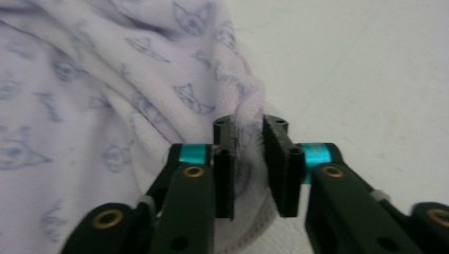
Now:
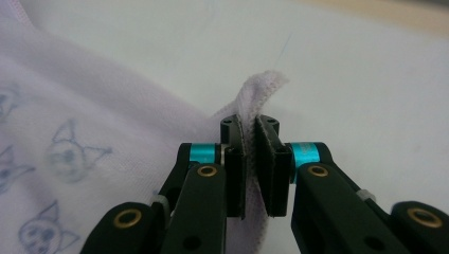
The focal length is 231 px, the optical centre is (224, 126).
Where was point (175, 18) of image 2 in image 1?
out of view
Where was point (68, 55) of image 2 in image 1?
out of view
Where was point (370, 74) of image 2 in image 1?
out of view
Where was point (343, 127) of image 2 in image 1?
[435, 52]
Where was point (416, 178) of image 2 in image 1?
out of view
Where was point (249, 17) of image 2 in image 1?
out of view
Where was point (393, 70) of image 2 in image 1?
out of view
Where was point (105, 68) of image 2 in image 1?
out of view
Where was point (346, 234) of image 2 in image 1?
on the gripper
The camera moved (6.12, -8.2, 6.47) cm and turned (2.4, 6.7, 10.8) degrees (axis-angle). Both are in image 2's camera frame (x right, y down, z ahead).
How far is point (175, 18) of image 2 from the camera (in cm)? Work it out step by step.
In image 1: out of view, so can't triangulate
Estimated depth: about 20.3 cm
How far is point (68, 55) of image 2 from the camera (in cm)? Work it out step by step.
In image 1: out of view, so can't triangulate
Estimated depth: about 16.0 cm
